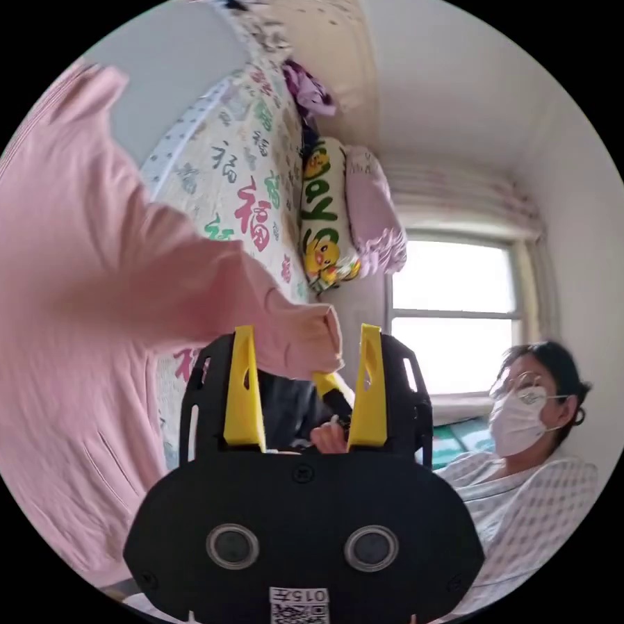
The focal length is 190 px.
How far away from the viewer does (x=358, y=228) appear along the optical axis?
0.949m

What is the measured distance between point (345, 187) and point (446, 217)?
1066mm

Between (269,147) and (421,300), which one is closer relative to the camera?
(269,147)

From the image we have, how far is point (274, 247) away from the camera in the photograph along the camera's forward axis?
0.737m

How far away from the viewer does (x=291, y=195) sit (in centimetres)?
91.6

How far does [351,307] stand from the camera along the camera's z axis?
1566 millimetres

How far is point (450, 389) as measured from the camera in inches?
58.92

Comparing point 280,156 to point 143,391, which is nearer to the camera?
point 143,391

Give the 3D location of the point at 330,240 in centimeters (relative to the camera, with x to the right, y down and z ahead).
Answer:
(9.5, -36.6, 96.5)

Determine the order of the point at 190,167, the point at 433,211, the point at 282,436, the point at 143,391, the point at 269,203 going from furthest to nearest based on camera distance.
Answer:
the point at 433,211
the point at 269,203
the point at 282,436
the point at 190,167
the point at 143,391

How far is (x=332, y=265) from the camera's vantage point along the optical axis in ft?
3.369

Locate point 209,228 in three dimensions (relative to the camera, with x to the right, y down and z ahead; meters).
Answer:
(-0.227, -0.188, 0.378)

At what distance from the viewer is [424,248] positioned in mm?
1741

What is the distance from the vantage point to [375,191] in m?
0.928

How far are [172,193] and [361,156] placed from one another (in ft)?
4.100

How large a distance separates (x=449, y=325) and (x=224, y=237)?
1.957 m

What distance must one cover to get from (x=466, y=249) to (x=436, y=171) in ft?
2.810
